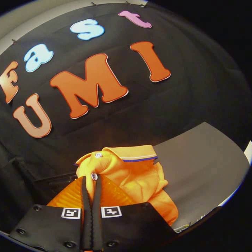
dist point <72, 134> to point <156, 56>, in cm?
Around 83.3cm.
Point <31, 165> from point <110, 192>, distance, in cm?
Around 106.7cm.
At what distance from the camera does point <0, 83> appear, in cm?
Around 45.3cm.
